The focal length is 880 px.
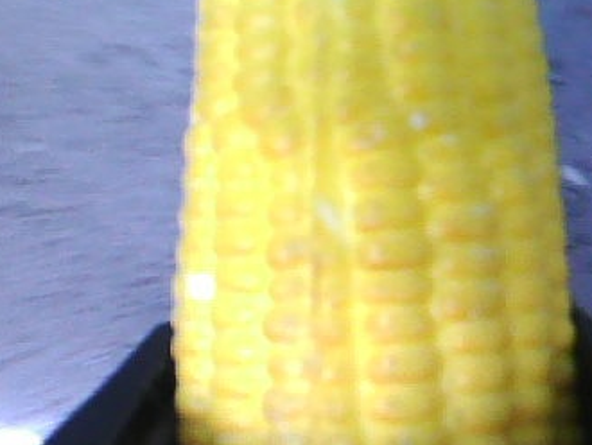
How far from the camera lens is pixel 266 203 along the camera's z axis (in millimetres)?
90

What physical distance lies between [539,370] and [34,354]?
17.9 cm

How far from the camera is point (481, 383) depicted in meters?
0.09

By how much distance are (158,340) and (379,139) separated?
3.6 cm

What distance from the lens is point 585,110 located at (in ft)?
0.77

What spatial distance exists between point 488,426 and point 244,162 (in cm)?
3.6

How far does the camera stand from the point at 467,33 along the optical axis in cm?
9.4

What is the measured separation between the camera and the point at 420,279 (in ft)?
0.28

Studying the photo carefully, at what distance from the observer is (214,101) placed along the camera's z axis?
9.7 centimetres

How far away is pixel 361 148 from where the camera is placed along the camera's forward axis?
8.8 centimetres

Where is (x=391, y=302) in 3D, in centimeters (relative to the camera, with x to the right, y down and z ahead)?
(0.9, 0.8, 8.5)

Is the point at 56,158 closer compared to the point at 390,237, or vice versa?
the point at 390,237

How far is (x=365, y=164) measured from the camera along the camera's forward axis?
0.09m

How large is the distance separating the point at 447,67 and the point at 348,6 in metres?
0.01

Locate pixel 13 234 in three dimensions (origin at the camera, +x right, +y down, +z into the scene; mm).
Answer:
(-75, 3, 245)

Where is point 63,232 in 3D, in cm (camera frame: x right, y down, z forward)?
(-6.2, 0.2, 24.4)

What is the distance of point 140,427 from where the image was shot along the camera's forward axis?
0.289 feet

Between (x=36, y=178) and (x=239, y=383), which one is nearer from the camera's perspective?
(x=239, y=383)

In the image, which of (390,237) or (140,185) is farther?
(140,185)

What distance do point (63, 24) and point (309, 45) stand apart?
0.17 metres
